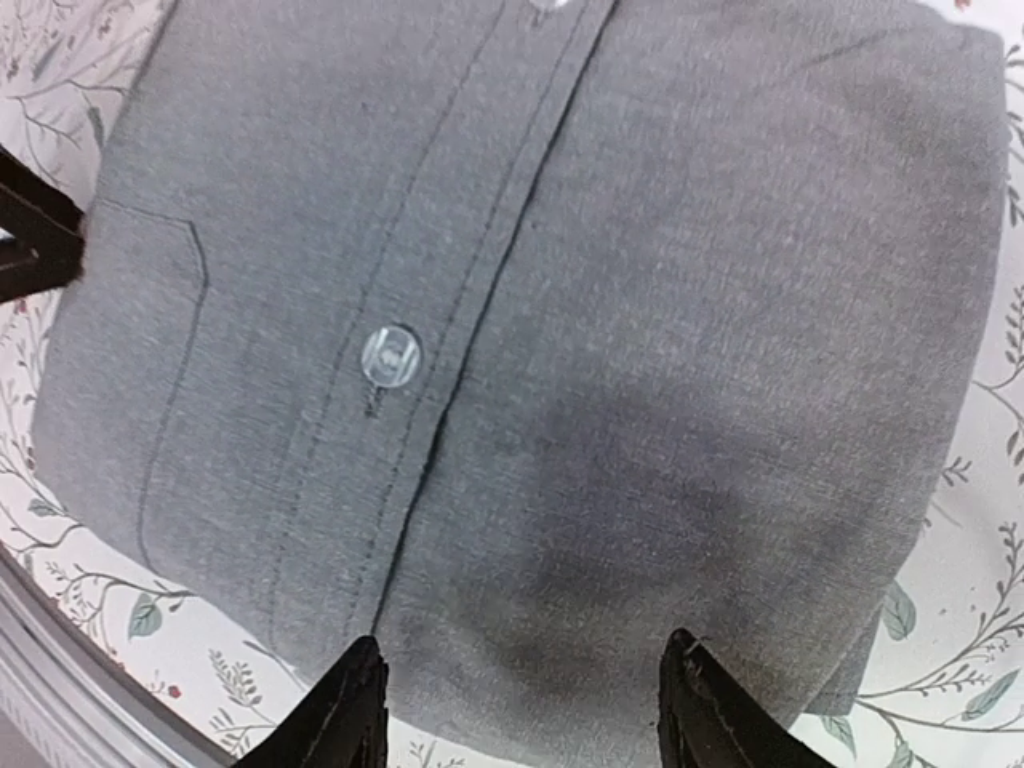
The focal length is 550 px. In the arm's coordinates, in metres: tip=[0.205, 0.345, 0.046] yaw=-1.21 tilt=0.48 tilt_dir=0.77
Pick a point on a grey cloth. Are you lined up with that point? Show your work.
Grey cloth: at (680, 240)
Where the gripper would land: (534, 630)
Gap right in the image ~ 0.031 m
Gap up in the image ~ 0.079 m
Image right, in the arm's axes = (cos(yaw), sin(yaw)) = (cos(-1.21), sin(-1.21)) = (0.353, -0.936)
Image up, in the arm's axes = (-sin(yaw), cos(yaw)) = (0.936, 0.353)
Move = gap right * image right + gap up * image up = 0.031 * (0.353, -0.936) + 0.079 * (0.936, 0.353) = (0.085, -0.001) m
Goal = tip + move = (0.205, 0.345) + (0.085, -0.001) = (0.290, 0.344) m
Length of the move = sqrt(0.085**2 + (-0.001)**2) = 0.085 m
Lined up (within 0.02 m)? 0.085 >= 0.02, so no
